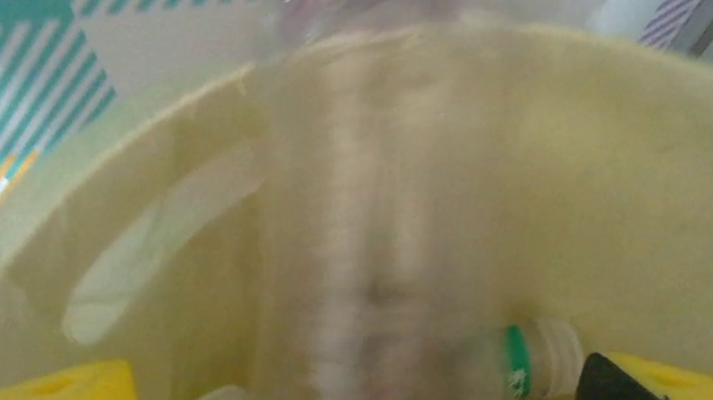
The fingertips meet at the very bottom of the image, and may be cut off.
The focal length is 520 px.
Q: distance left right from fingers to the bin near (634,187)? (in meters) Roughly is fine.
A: 0.10 m to the right
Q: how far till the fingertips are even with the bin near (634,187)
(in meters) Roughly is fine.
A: 0.10 m
